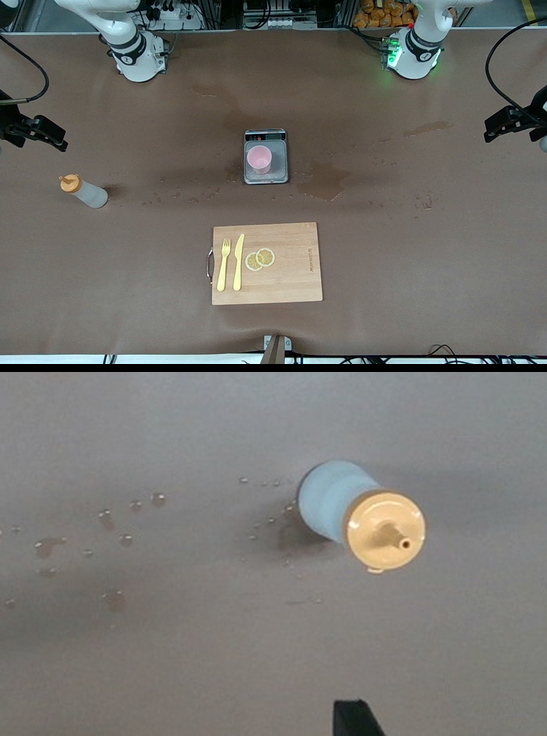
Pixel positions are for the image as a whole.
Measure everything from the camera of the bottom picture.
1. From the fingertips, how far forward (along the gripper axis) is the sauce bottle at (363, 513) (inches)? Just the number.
10.7
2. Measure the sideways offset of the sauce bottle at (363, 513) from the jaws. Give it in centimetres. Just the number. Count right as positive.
13.1
